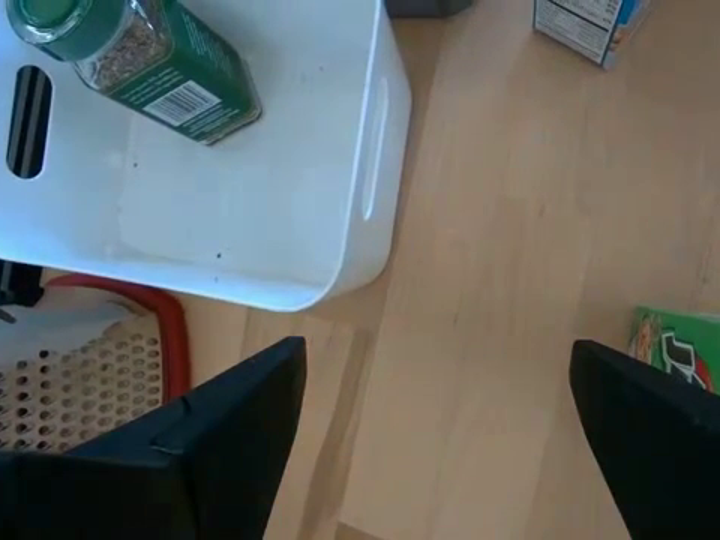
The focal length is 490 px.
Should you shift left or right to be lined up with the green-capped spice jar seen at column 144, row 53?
Should be left.
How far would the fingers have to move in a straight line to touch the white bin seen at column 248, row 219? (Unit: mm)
Something like 197 millimetres.
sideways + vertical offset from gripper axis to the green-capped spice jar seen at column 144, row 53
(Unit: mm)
Move the gripper 112 millimetres left and 74 millimetres up.
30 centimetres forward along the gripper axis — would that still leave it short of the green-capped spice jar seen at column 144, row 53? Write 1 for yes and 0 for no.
0
